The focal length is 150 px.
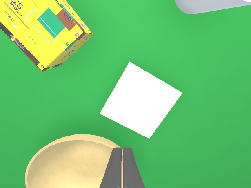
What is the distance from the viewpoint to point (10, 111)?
227 mm

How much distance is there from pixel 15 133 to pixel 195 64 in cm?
28.5

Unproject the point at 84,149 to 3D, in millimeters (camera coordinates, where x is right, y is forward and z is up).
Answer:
(-65, 243, -88)

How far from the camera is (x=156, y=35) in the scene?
0.20 meters

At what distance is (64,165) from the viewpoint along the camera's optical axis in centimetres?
25.1

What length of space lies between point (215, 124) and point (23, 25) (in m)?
0.28

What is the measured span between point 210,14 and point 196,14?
1.7cm

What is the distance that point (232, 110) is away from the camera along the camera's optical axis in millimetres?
229

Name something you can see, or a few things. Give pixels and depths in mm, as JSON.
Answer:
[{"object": "bowl", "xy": [71, 163], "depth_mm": 252}, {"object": "tile", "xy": [140, 101], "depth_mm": 213}, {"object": "box", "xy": [43, 30], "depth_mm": 147}]

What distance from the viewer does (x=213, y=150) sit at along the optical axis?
0.822ft

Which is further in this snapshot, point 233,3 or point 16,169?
point 16,169

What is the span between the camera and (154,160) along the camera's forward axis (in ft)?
0.84

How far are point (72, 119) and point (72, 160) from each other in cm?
7.1

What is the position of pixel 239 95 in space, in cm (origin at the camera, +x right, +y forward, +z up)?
(16.4, 22.1, -0.1)

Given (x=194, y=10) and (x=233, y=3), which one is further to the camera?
(x=194, y=10)

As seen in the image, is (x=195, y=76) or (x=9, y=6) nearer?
(x=9, y=6)

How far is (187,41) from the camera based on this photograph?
19.8 cm

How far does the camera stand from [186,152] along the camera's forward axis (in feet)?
0.82
